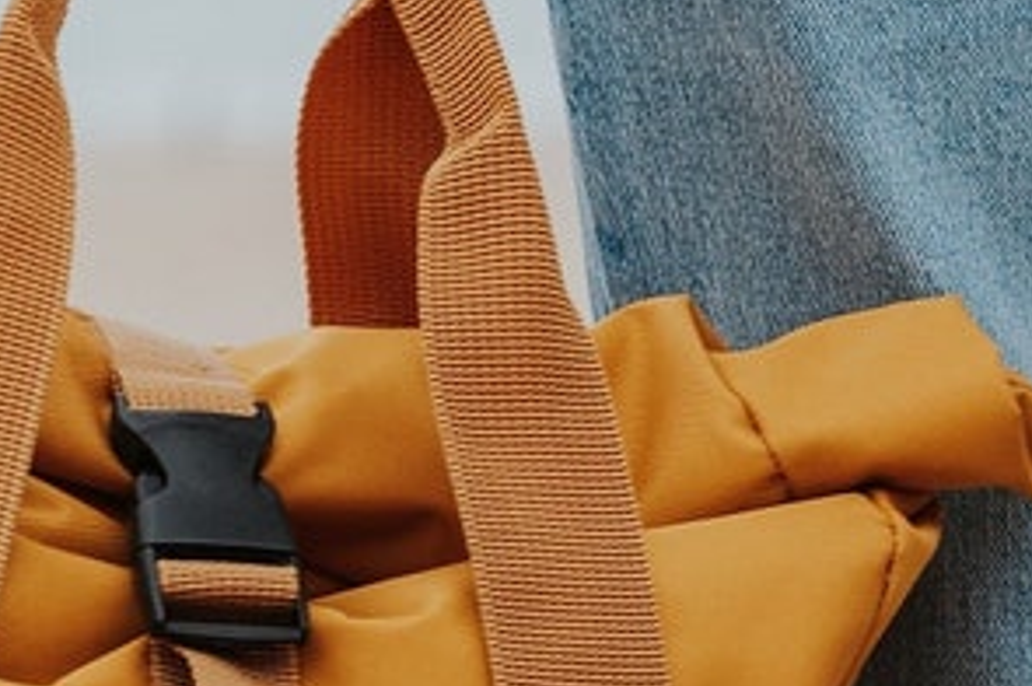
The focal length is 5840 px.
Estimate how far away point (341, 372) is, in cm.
119.9
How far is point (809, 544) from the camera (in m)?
1.160
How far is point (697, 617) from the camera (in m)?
1.153
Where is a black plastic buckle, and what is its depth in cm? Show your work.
Pixel: (204, 523)
Opposite edges: (166, 407), (253, 656)
Apparent size = sqrt((253 - 166)**2 + (656 - 407)**2) = 264 px
True size ~ 5.2 cm
Distance from the camera = focal length * true size / apparent size = 5840 * 5.2 / 264 = 115.0 cm
